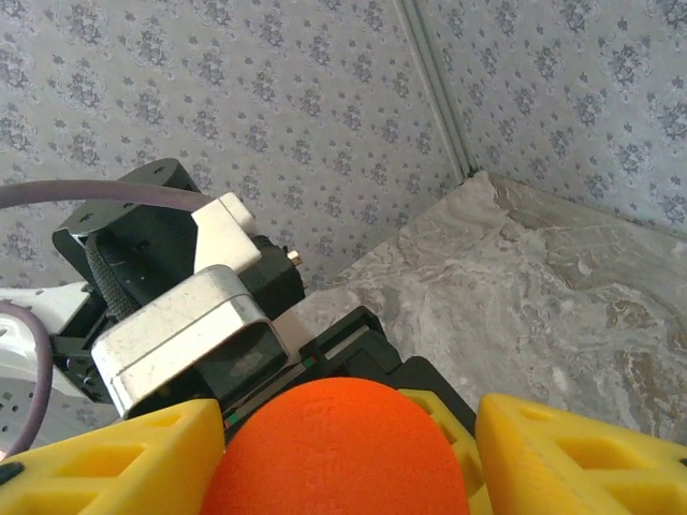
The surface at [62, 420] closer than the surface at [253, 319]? nope
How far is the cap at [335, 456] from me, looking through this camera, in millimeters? 78 millimetres
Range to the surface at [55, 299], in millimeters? 267 millimetres
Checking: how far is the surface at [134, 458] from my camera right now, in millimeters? 70 millimetres
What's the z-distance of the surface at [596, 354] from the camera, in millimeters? 491 millimetres
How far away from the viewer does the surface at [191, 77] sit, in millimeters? 654 millimetres
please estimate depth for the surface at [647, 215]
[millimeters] 591 millimetres
